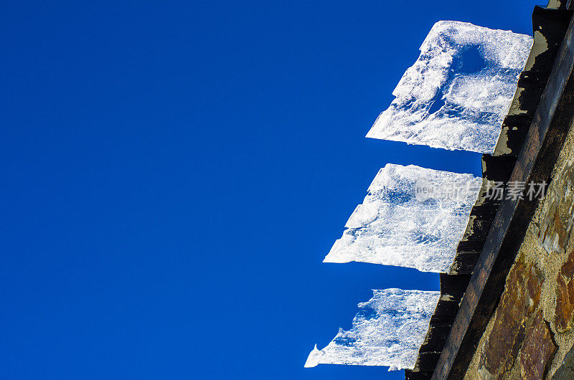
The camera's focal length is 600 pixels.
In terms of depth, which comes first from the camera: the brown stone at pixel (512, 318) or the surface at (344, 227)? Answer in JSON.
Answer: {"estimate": "brown stone at pixel (512, 318)"}
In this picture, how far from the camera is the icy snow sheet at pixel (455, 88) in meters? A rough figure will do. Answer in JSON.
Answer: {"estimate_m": 1.8}
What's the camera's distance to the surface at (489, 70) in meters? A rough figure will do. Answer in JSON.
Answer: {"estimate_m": 1.8}
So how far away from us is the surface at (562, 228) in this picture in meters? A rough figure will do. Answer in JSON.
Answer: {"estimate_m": 1.3}
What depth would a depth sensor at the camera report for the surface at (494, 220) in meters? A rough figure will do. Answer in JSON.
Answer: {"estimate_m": 1.5}
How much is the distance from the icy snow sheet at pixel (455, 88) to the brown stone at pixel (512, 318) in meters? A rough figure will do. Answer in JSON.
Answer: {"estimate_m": 0.7}
